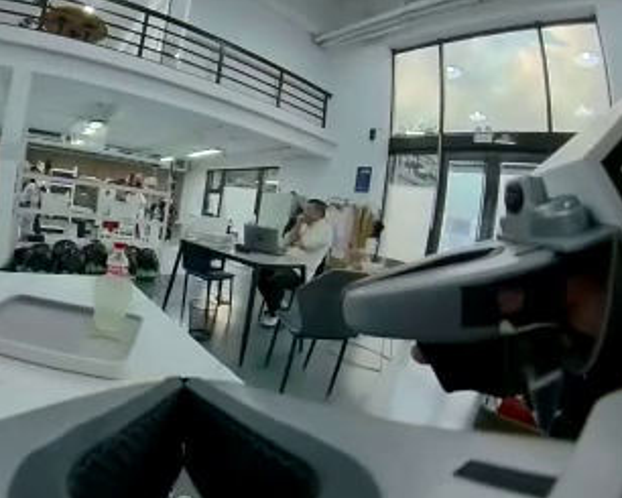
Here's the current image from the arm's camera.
Q1. Could you estimate how far pixel x=287, y=161 is from the camera?
A1. approx. 6.13 metres

Q2. Pixel x=90, y=251 vs the bottle at x=114, y=309: is the first one farther from the camera? True or false?
A2. true

